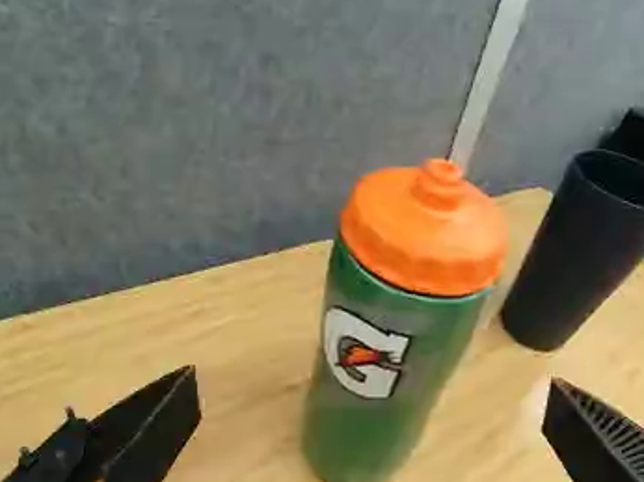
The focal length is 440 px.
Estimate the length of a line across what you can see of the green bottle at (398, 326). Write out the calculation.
True span ≈ 6.5 cm
Opposite edges: (326, 296), (460, 353)
Span in pixels = √((460 - 326)² + (353 - 296)²) = 146 px
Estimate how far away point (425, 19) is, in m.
0.409
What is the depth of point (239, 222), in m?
0.443
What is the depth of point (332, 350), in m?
0.213
